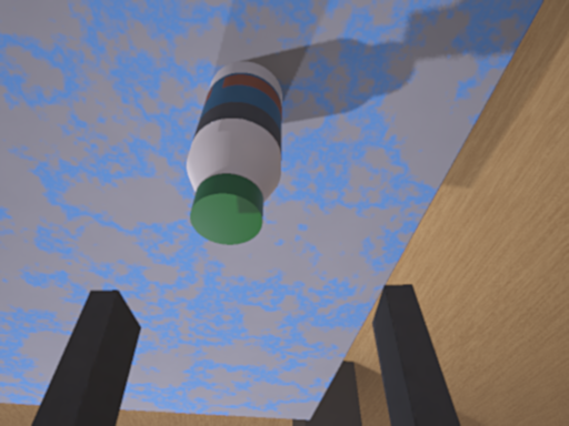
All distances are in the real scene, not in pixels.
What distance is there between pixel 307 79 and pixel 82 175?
6.96 inches

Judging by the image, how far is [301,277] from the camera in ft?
1.20

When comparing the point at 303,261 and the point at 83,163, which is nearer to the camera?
the point at 83,163

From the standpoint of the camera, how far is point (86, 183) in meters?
0.29

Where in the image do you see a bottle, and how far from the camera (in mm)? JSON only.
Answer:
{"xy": [236, 153], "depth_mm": 164}

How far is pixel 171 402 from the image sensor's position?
580mm

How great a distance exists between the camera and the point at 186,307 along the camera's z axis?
1.317ft

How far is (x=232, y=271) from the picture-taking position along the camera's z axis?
14.11 inches

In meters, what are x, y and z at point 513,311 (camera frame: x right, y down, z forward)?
(1.040, 0.446, 1.743)

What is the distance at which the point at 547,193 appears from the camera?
1256 mm

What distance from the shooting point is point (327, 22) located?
20.8 centimetres

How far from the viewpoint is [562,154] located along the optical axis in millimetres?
1150

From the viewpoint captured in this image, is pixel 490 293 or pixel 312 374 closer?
pixel 312 374

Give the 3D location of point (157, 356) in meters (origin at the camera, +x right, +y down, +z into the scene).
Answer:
(-0.158, 0.179, 0.478)

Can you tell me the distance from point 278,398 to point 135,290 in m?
0.31

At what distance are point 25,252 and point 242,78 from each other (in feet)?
0.88

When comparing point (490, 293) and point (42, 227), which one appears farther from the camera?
point (490, 293)

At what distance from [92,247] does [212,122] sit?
22.1 cm
